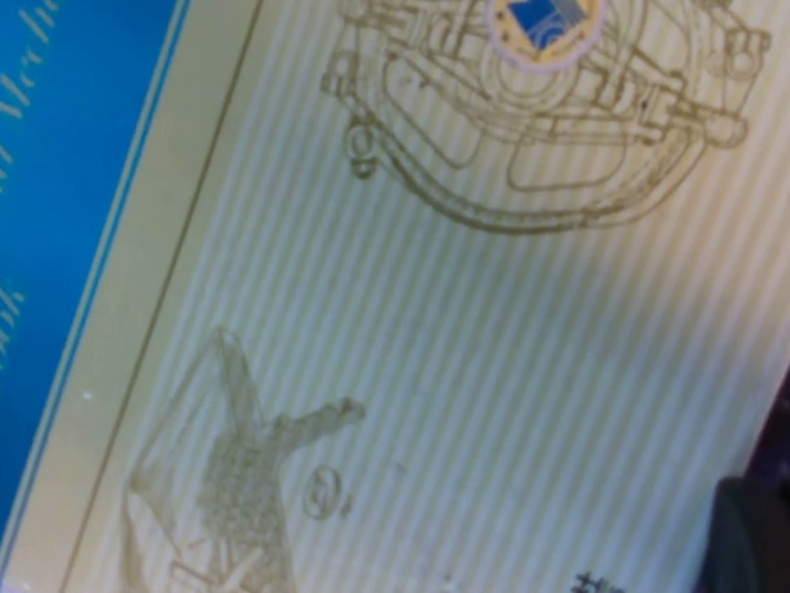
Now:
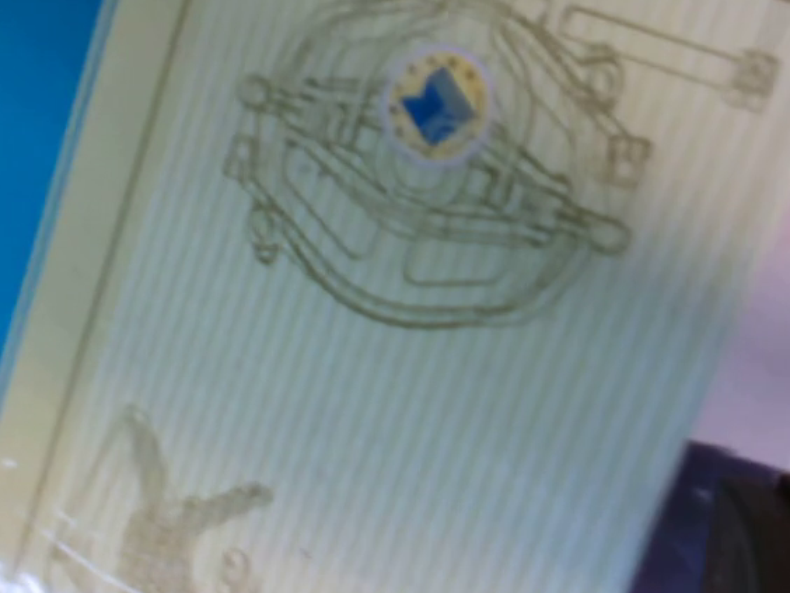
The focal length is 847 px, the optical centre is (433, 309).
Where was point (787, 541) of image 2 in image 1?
on the gripper
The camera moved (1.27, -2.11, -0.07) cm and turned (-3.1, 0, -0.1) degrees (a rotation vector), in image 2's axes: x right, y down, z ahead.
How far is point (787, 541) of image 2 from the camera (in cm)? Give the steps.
Match in image 1: it moves with the camera, so can't triangulate
Depth ≈ 9.4 cm
